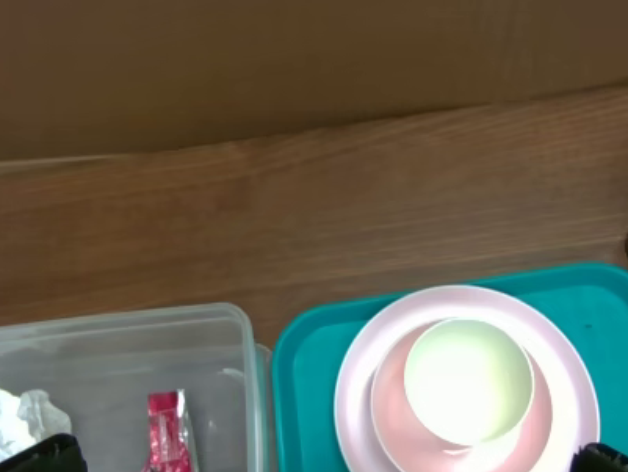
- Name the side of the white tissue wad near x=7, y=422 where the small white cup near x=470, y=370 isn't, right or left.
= left
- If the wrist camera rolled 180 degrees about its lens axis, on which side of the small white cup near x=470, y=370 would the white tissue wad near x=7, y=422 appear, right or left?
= right
